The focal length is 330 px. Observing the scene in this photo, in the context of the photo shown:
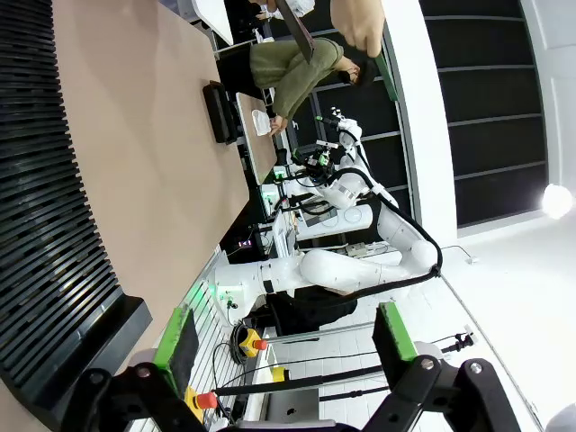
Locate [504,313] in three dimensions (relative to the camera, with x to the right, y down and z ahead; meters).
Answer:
(2.440, 1.042, 2.996)

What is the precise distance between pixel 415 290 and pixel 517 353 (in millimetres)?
1727

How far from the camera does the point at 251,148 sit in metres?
1.963

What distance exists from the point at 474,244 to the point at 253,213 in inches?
159.53

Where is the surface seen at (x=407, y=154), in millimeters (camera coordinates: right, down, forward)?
(1818, -1009, 4657)

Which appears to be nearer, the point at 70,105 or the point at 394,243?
the point at 70,105

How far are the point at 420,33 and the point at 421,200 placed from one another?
248.9cm

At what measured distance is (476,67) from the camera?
13.192ft

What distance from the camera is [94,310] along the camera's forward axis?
26.9 cm

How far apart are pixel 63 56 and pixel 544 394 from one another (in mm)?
3388

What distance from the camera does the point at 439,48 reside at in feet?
13.086

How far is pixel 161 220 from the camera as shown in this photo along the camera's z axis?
50.0 centimetres

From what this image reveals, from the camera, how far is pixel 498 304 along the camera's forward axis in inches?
124.68

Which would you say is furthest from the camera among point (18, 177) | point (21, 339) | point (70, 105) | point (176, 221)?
point (176, 221)

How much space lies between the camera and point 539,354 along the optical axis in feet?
7.484

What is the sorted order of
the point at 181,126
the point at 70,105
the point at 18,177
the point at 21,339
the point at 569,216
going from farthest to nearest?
the point at 569,216 → the point at 181,126 → the point at 70,105 → the point at 18,177 → the point at 21,339

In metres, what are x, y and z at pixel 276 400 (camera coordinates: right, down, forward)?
(-0.041, 0.692, 1.125)

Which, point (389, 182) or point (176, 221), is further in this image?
point (389, 182)

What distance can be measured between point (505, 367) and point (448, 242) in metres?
2.782

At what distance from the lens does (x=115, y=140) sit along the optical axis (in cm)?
40.1

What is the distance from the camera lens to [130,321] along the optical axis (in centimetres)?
29.4

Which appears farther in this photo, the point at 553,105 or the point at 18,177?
the point at 553,105

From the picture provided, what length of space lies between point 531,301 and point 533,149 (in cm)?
289.3
